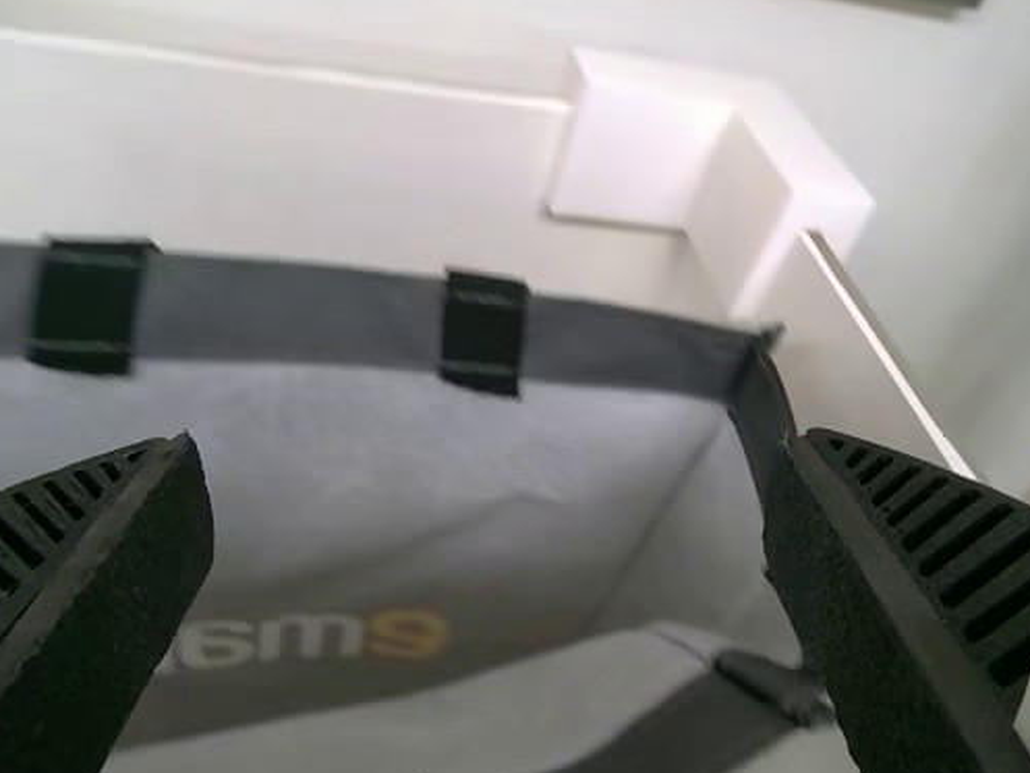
how big is the black strip @ 81,332 lengthwise
[A] 36 mm
[B] 8 mm
[C] 17 mm
[A] 36 mm
Looking at this photo, what's the depth of the black strip @ 81,332?
[A] 399 mm
[B] 218 mm
[B] 218 mm
